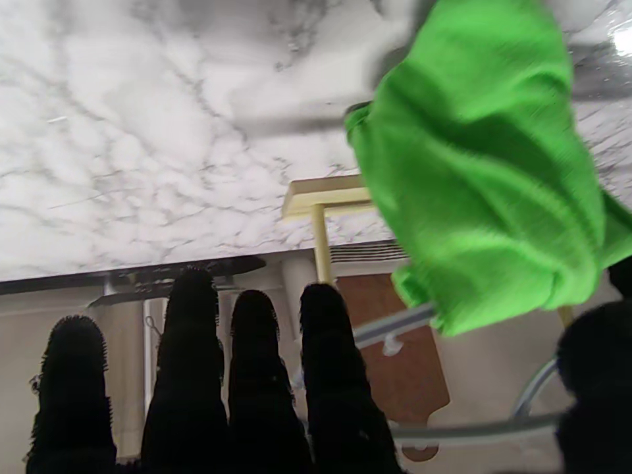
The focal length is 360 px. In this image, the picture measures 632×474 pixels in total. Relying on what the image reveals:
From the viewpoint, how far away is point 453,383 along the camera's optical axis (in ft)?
2.157

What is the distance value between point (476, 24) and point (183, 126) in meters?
0.185

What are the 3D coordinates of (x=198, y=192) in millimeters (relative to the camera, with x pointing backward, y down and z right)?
(-349, -45, -118)

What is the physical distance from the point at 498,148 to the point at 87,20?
0.211m

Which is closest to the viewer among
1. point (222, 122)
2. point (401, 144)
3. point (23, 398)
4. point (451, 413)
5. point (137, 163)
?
point (401, 144)

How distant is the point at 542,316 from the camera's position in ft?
2.605

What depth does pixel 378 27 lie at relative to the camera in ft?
0.689

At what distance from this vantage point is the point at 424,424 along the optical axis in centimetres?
61.4

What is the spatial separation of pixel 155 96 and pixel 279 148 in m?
0.114

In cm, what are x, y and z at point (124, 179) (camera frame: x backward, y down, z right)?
(-29.5, -5.0, -16.7)

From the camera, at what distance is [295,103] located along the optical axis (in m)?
0.255

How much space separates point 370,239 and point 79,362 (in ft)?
1.941

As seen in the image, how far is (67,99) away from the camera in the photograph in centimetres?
19.9

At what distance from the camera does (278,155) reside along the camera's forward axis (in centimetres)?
31.7

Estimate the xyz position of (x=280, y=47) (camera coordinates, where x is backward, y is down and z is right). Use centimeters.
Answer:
(-20.5, -10.8, -2.1)

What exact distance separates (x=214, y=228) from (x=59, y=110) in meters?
0.262

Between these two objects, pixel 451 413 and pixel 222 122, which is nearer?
pixel 222 122

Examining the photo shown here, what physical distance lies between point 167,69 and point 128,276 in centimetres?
46.1

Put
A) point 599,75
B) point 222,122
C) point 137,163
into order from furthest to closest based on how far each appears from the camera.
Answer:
point 599,75 > point 137,163 > point 222,122

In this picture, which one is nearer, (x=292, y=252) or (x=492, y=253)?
(x=492, y=253)

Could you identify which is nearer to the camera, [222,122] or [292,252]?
[222,122]

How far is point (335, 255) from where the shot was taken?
673mm

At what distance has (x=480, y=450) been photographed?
0.628 meters
